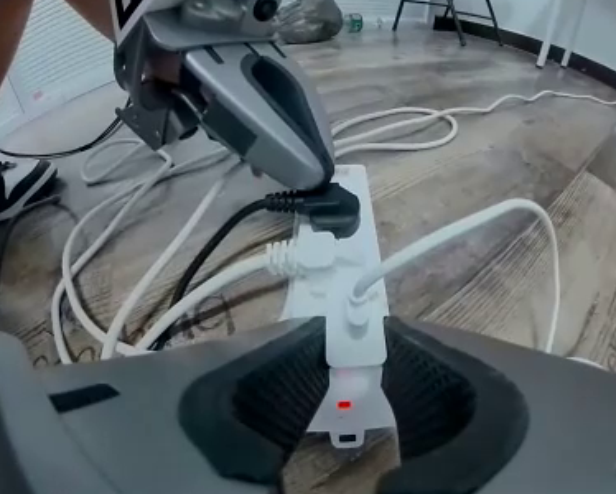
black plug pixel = (315,209)
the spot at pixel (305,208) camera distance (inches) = 6.3
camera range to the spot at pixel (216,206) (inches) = 10.3
